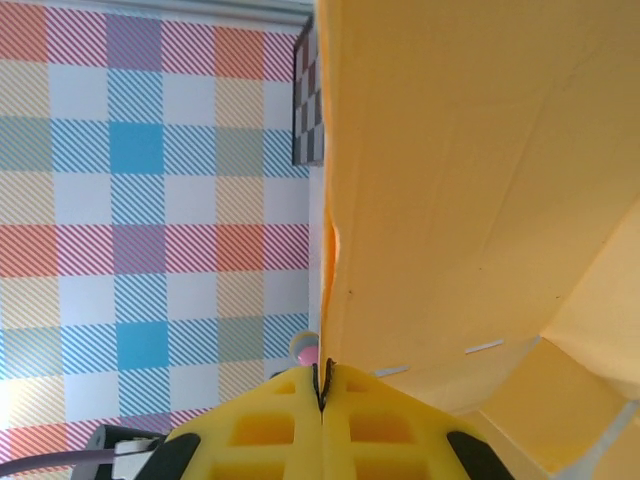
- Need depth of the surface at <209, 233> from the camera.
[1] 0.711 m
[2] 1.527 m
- 1
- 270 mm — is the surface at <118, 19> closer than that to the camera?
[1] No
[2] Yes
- 1
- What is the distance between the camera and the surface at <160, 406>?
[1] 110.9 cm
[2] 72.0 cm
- 2
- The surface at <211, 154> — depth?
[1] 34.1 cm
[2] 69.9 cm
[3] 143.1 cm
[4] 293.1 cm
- 2
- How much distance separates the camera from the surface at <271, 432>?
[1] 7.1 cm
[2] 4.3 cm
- 1
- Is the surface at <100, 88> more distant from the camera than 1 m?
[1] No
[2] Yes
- 1
